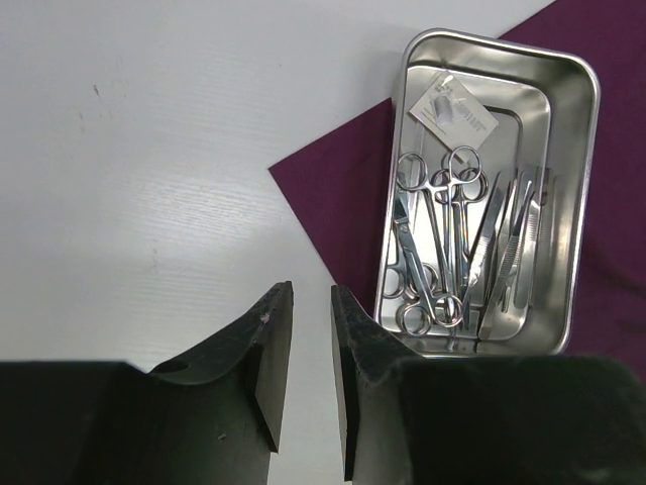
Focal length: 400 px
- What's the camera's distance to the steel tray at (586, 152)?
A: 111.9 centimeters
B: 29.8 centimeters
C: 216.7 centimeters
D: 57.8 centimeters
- B
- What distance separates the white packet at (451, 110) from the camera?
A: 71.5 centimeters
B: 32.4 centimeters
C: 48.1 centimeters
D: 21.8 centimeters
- B
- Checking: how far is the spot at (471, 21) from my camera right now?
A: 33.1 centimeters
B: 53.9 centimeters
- A
